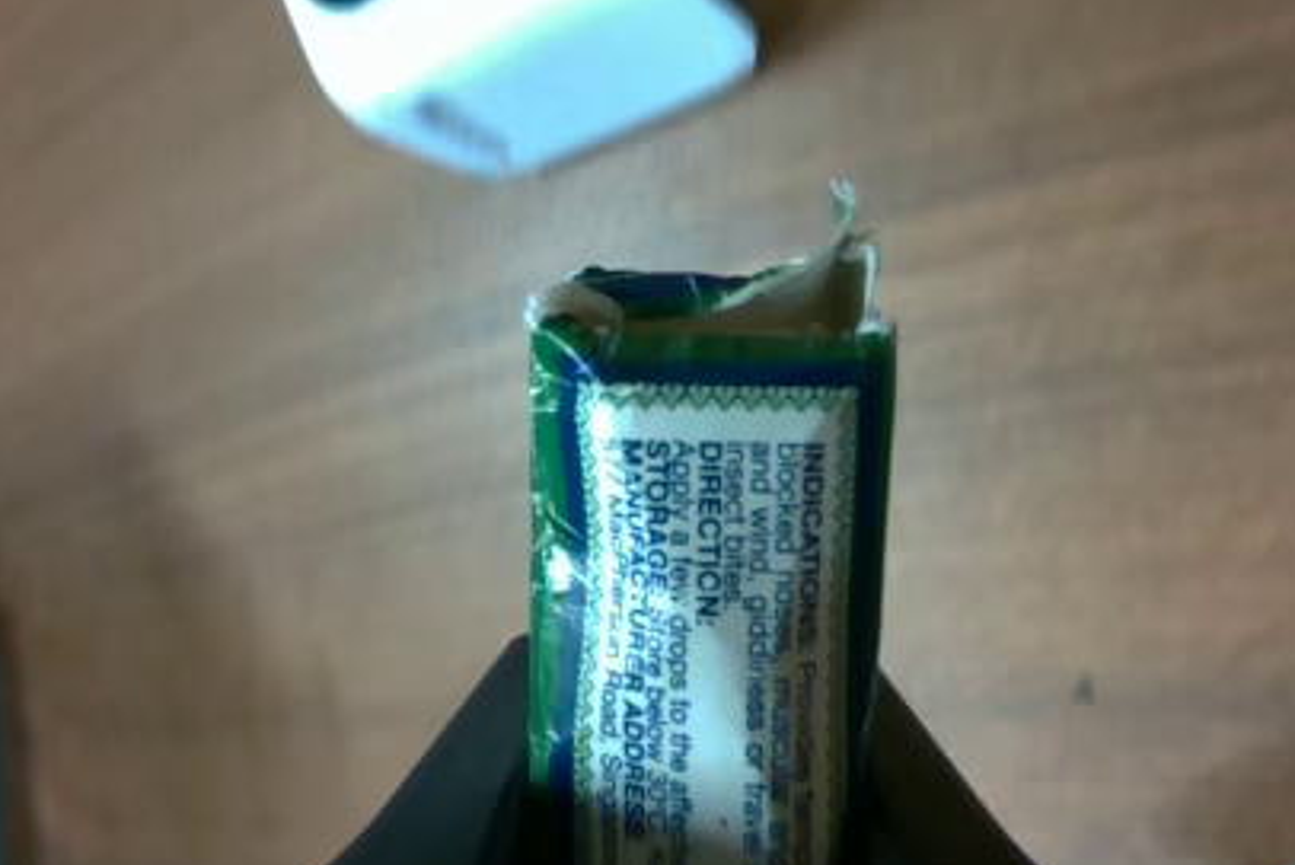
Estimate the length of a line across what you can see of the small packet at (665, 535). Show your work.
Physical size: about 2.2 cm
Endpoints: (535, 536), (883, 534)
Size in the image = sqrt((883 - 535)^2 + (536 - 534)^2) = 348 px
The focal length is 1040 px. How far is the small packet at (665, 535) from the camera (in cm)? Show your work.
Depth = focal length * physical size / size in the image = 1040 * 2.2 / 348 = 6.6 cm
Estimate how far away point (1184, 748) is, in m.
0.183
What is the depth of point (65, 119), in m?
0.414
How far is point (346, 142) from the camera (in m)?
0.316
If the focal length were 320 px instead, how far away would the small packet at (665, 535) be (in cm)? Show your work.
Depth = focal length * physical size / size in the image = 320 * 2.2 / 348 = 2.0 cm
